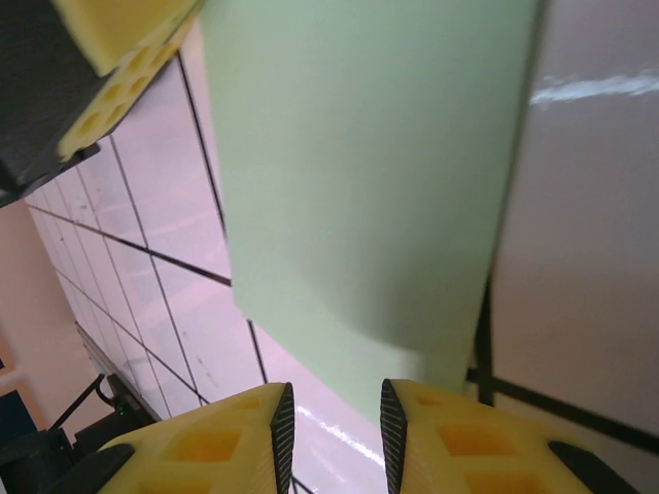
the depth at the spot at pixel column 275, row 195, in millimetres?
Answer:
Around 119 millimetres
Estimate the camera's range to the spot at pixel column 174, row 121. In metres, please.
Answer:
Around 0.150 metres
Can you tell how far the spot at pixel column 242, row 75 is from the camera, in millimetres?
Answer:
Around 110 millimetres
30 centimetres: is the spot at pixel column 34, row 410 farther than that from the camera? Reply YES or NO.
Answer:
YES
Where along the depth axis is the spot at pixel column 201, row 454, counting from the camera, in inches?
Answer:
Around 2.8 inches
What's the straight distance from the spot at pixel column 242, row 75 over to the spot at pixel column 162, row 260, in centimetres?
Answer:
Around 13.8 centimetres
